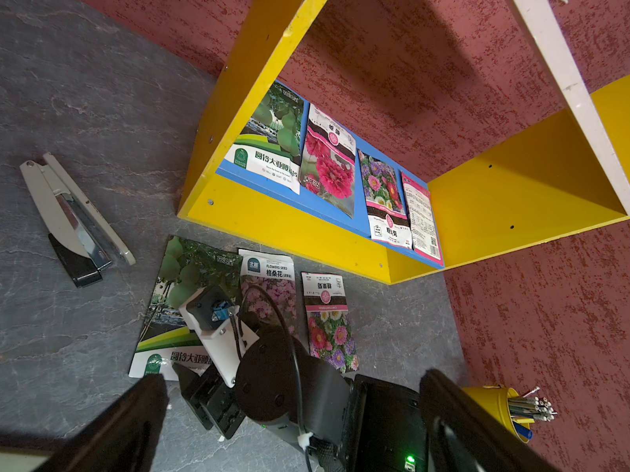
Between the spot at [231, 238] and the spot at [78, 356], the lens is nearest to the spot at [78, 356].
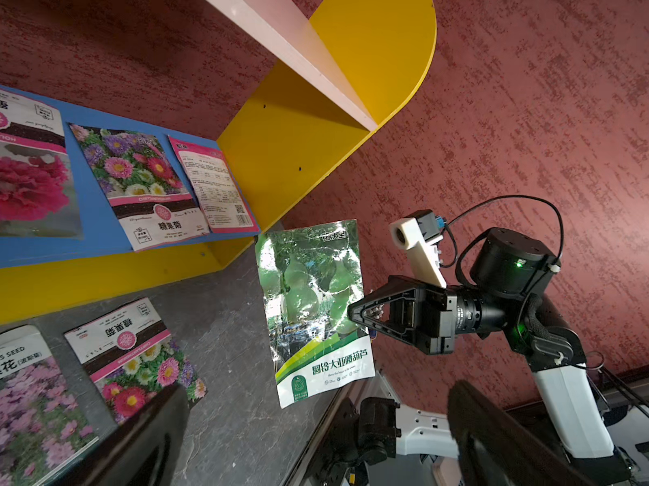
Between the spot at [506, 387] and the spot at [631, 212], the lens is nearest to the spot at [631, 212].
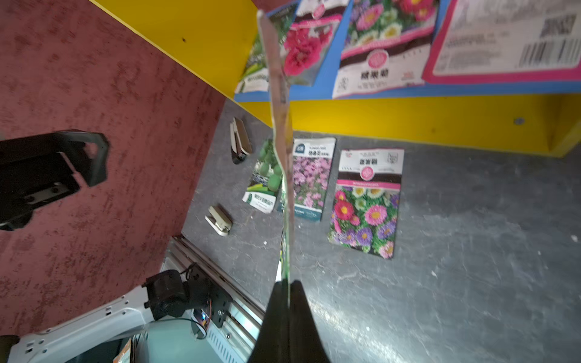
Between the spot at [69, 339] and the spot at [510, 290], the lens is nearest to the spot at [510, 290].
